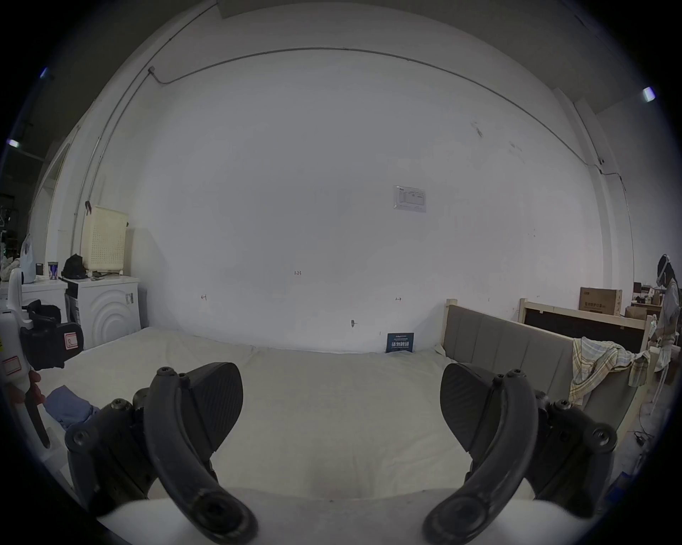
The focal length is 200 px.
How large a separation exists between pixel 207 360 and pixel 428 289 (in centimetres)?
131.4

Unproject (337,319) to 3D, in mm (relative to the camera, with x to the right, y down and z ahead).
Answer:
(-20, 278, 1174)

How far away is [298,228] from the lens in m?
1.162

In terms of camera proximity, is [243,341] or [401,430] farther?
[243,341]

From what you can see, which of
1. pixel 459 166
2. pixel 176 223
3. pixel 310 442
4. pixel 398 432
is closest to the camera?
pixel 310 442

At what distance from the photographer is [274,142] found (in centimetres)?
114.5

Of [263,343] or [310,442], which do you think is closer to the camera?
[310,442]

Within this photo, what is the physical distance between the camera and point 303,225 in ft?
3.818

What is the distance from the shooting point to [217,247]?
113.4 centimetres

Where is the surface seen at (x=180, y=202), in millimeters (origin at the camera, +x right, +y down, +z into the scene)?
(-1167, -518, 1112)

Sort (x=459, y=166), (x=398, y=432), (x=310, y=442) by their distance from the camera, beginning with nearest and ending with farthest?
1. (x=310, y=442)
2. (x=398, y=432)
3. (x=459, y=166)

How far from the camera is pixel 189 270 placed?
1122 mm

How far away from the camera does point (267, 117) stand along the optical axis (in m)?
1.135

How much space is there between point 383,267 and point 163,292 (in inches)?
62.17

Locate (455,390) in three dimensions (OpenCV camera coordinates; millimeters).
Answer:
(57, 58, 78)

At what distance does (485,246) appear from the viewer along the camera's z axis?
122.6cm

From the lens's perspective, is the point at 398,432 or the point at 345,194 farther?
the point at 345,194

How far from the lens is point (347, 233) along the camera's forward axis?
1.178 m

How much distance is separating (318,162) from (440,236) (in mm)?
923

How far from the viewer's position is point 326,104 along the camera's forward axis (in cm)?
115.7

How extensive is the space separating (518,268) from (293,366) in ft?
5.878

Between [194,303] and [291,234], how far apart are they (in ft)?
2.705

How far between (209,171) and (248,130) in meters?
0.409
